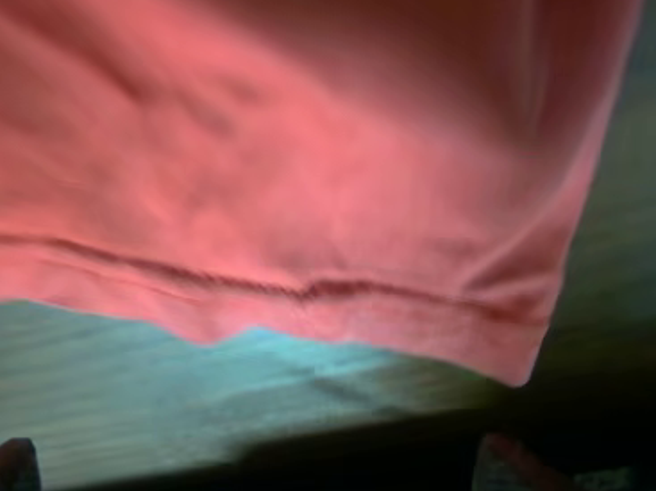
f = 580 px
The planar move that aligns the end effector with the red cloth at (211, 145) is 0 inches to the left and 2 inches up.
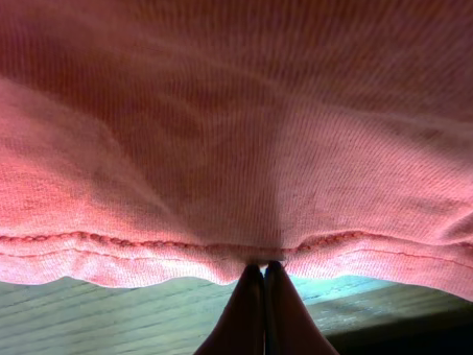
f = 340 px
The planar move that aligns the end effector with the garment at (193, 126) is 1 inch to the left and 2 inches up.
